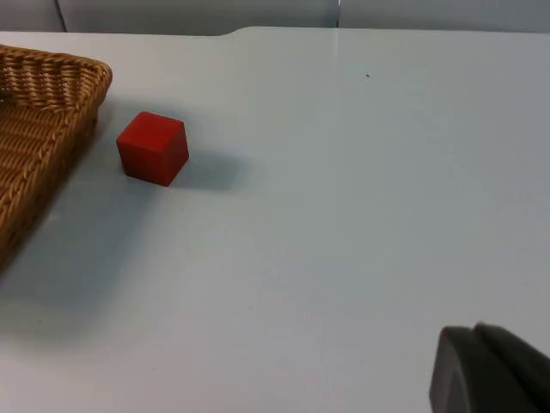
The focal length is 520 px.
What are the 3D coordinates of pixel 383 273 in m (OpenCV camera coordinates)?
(0.097, 0.046, 0.463)

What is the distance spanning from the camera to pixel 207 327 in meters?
0.42

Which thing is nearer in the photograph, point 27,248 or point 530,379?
point 530,379

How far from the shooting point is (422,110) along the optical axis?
624mm

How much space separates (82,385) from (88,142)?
0.28 m

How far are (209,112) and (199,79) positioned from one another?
0.07m

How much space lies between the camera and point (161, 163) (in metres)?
0.51

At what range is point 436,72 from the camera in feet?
2.22

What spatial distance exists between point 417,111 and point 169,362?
40.9cm

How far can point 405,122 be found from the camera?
0.61m

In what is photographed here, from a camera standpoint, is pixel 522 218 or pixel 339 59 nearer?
pixel 522 218

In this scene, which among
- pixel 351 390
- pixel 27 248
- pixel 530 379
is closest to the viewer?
pixel 530 379

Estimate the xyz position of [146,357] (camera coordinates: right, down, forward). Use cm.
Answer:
(-9.8, 10.5, 40.6)

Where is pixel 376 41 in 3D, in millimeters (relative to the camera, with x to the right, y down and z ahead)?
(142, -248, 727)

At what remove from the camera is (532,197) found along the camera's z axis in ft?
1.74

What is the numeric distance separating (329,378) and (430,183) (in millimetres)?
244

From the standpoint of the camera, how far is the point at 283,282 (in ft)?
1.49

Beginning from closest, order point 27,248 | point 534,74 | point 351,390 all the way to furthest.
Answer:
1. point 351,390
2. point 27,248
3. point 534,74

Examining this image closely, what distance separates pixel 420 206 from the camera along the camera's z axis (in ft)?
1.70

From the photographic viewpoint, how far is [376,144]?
1.905 ft

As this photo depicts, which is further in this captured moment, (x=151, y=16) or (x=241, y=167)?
(x=151, y=16)

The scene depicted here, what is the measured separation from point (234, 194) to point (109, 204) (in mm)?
122

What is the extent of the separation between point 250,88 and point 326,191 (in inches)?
7.75
